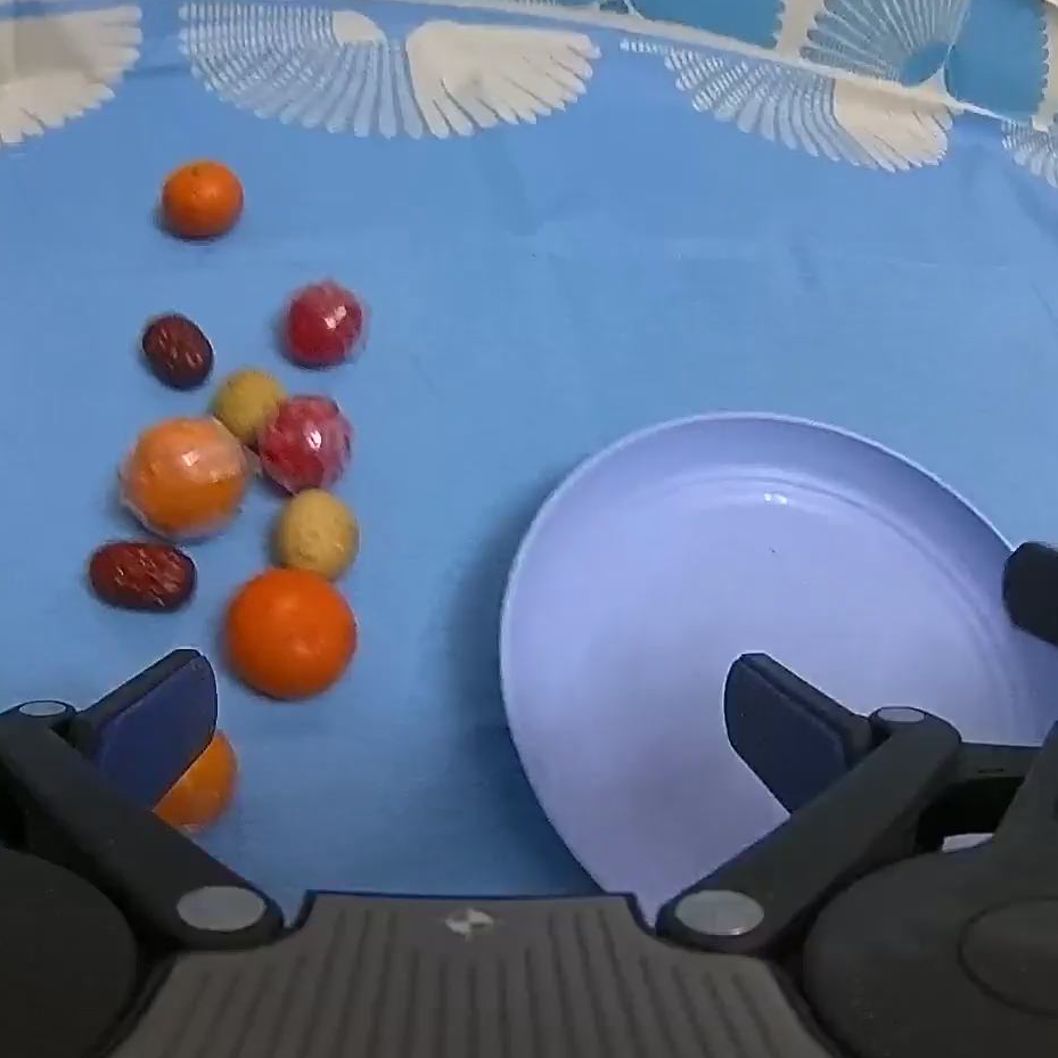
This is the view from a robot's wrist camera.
Prompt: Reading this photo right to left, which comes first, the wrinkled dark red date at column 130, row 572 or the red fruit at column 306, row 443?
Response: The red fruit.

Prompt: To keep a tool well away from the red fruit at column 306, row 443, on which side of the wrinkled dark red date should it wait, left or right in the image?
Response: Left.

Prompt: Measuring sideways from the large orange at column 287, row 629, which edge of the frame, left or right, could a ruler reach in the shortest distance?
Response: Left.

Prompt: Trimming one side off the image so that the large orange at column 287, row 629 is cut out, which side goes, the left or right?
Response: Left.

